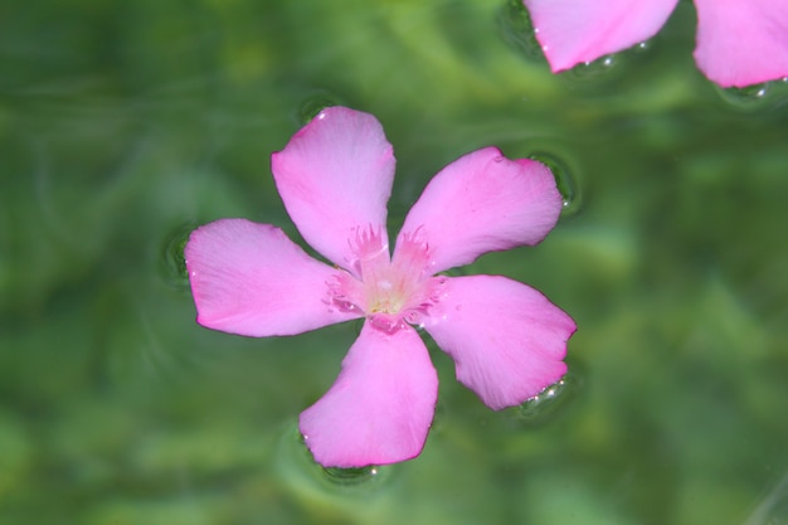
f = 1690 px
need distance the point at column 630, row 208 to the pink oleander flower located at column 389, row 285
Approximately 1.5 inches
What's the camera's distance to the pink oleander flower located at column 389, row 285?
Approximately 7.8 inches
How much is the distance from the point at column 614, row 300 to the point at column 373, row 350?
Approximately 1.5 inches
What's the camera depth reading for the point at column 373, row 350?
Approximately 7.6 inches
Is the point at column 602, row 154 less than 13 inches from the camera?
Yes
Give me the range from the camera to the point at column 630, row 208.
Approximately 8.5 inches
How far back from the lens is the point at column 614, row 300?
Approximately 8.4 inches
